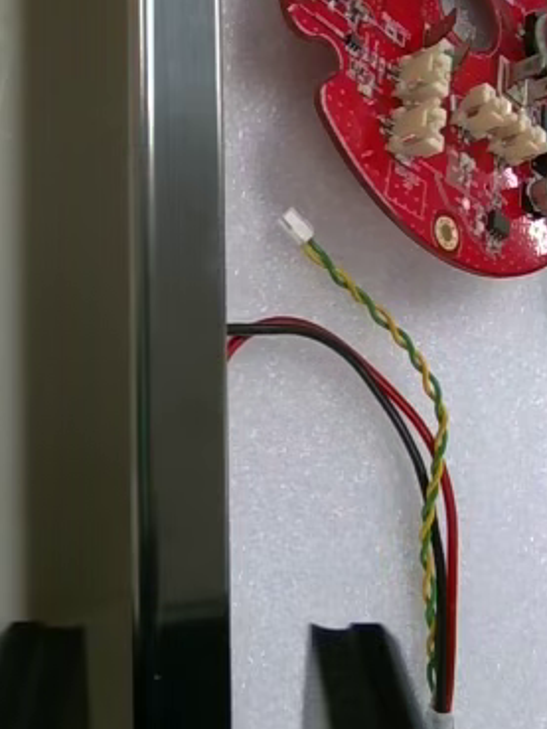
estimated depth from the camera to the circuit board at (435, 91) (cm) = 13
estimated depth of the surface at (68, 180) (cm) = 11
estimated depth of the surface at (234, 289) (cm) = 13
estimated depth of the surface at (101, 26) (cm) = 12
